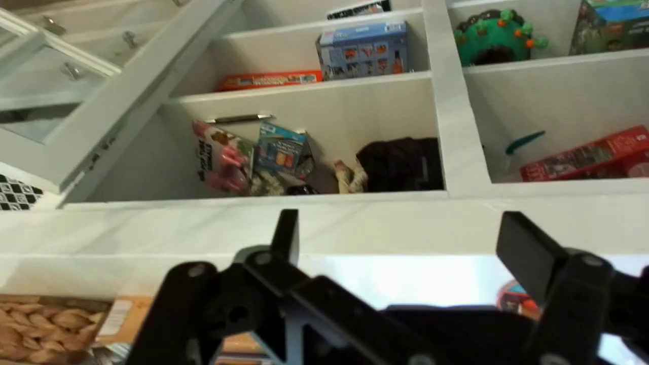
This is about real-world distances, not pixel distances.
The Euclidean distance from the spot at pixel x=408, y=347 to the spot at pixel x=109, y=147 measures 0.50 metres.
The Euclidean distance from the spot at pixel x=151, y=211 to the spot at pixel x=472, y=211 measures 0.33 metres.
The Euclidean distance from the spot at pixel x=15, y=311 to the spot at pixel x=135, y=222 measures 0.19 metres.
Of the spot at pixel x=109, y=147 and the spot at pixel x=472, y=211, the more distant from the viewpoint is the spot at pixel x=109, y=147.
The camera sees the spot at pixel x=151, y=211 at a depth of 0.40 metres.
